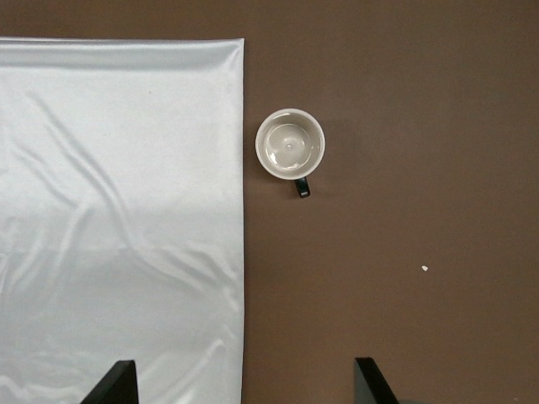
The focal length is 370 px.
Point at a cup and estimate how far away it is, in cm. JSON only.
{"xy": [290, 142], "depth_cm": 58.1}
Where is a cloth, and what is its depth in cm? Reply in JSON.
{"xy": [104, 171], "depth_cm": 60.1}
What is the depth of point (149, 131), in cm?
58.7
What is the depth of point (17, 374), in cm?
67.3
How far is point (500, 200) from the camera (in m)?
0.583
